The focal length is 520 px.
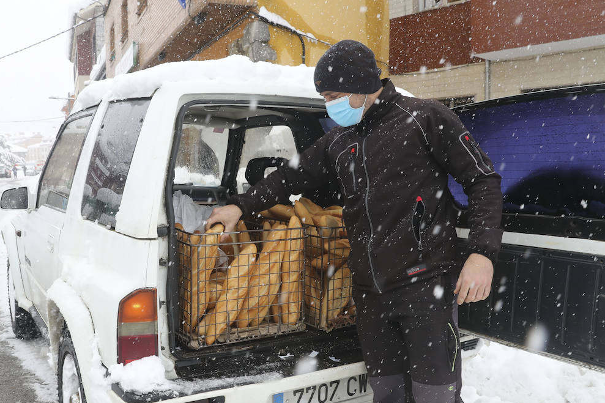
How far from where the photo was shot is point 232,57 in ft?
8.75

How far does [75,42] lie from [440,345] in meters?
39.0

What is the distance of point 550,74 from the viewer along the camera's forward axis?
10.2 metres

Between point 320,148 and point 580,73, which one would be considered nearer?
point 320,148

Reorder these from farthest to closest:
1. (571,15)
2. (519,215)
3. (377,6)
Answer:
(377,6)
(571,15)
(519,215)

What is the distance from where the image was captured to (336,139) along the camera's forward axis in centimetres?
256

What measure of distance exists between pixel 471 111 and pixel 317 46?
28.3 ft

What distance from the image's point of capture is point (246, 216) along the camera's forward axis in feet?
9.59

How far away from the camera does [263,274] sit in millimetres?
2481

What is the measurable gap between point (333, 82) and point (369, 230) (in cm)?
66

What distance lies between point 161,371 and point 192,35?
10832 millimetres

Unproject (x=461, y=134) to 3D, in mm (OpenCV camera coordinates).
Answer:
(645, -272, 2222)

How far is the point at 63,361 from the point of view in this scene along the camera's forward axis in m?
2.67

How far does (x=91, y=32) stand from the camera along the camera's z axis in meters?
33.7

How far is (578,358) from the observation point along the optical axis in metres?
2.37

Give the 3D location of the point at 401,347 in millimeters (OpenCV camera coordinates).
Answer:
(441, 653, 2358)

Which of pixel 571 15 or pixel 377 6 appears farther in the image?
pixel 377 6

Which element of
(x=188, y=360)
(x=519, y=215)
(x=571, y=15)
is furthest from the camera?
(x=571, y=15)

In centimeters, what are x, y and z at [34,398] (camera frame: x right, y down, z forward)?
(-193, 142, 357)

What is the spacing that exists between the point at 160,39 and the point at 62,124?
9.49 meters

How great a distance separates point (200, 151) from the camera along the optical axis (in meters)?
4.20

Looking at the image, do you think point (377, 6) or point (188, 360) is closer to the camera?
point (188, 360)

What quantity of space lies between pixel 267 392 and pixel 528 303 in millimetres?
1308
